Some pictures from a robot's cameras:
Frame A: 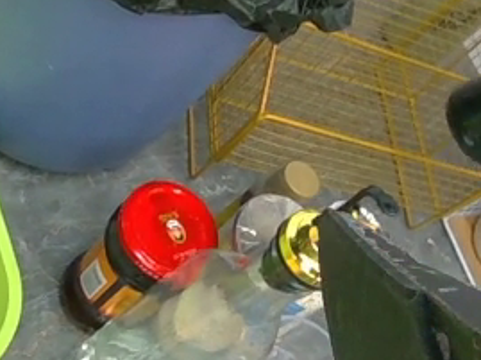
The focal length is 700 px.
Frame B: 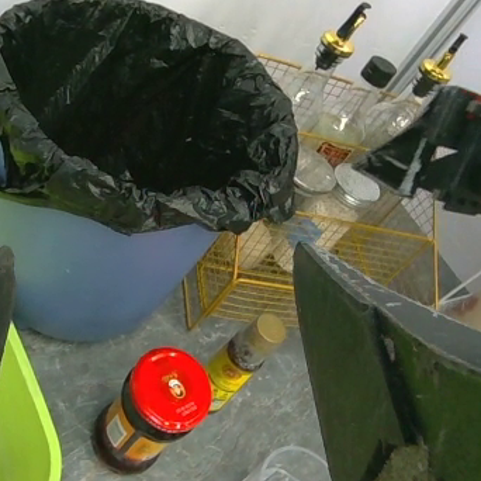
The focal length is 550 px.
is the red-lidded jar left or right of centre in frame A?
left

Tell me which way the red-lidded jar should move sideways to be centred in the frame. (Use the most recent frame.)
right

